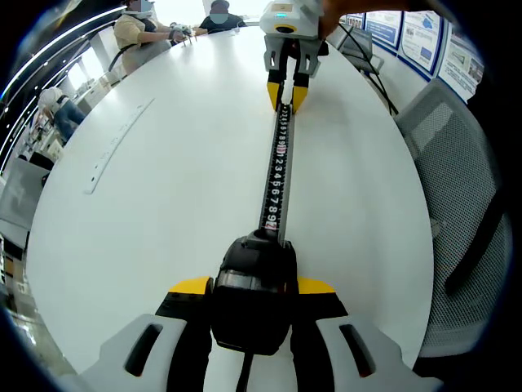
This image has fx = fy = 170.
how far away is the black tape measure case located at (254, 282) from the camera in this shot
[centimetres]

Around 7.0 centimetres.

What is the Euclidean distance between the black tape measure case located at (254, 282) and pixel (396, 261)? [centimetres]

Around 18.6 centimetres.

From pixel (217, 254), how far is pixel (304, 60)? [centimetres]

Around 28.8 centimetres.

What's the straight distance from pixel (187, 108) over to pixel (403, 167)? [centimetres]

Around 41.3 centimetres.

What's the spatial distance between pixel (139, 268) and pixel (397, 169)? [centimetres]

Around 38.6 centimetres.

